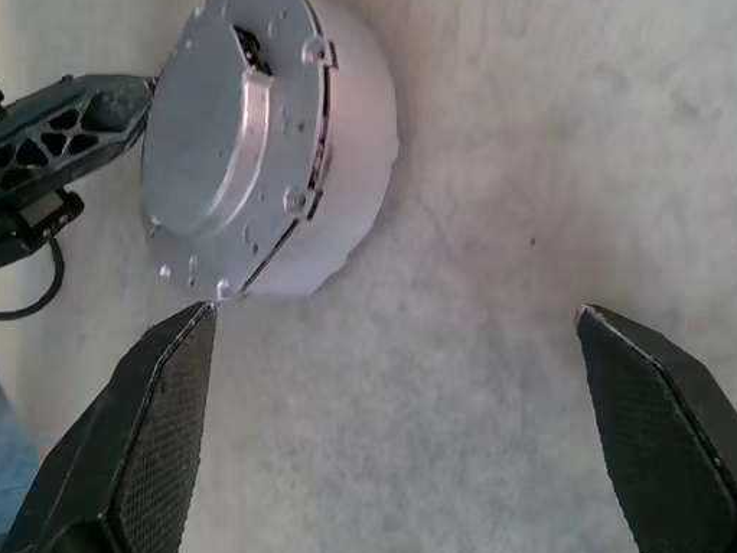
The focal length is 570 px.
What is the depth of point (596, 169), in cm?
10.5
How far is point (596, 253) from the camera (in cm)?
10.4
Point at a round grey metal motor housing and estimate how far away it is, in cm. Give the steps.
Location: (270, 145)
Edge pixels: (196, 294), (336, 6)
Size in pixels = √((336 - 196)² + (294 - 6)²) = 320 px
True size ≈ 7.6 cm
Distance = focal length · true size / size in pixels = 570 · 7.6 / 320 = 13.5 cm
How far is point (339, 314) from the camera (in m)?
0.15
